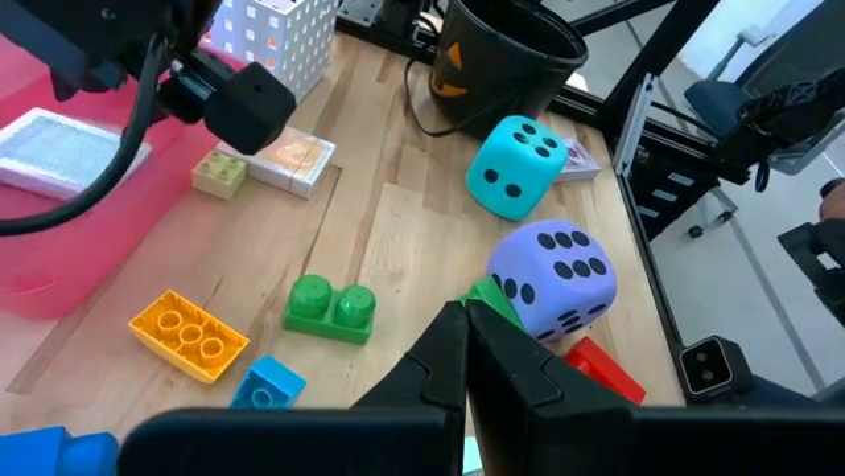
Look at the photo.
Does the small yellow brick at column 218, row 173 span more than 1.5 centimeters in width?
1. Yes
2. No
1
Horizontally, relative to the small yellow brick at column 218, row 173, is the small red plastic brick at column 585, row 357 left or right in the picture?
1. left
2. right
2
Please state whether the small red plastic brick at column 585, row 357 is down or up from the small yellow brick at column 218, row 173 in the image frame.
1. up
2. down
2
